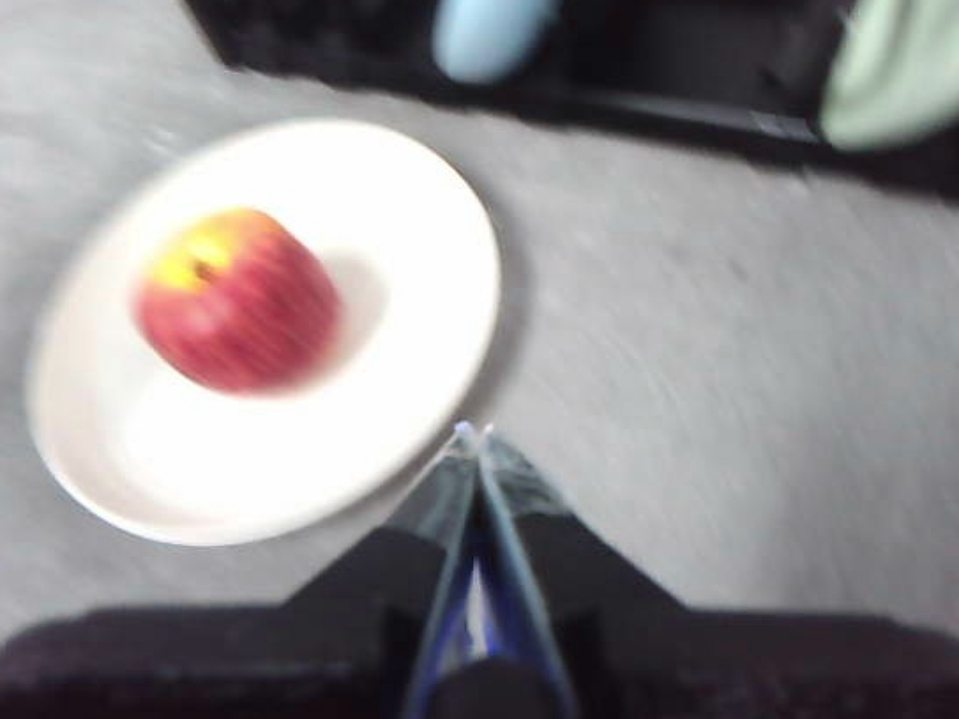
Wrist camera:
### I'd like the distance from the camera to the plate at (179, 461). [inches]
About 12.5 in

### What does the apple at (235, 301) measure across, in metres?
About 0.072 m

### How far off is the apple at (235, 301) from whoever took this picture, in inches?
About 11.1 in

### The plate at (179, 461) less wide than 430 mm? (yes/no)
Yes

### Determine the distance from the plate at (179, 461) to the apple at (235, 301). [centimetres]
About 8.0 cm

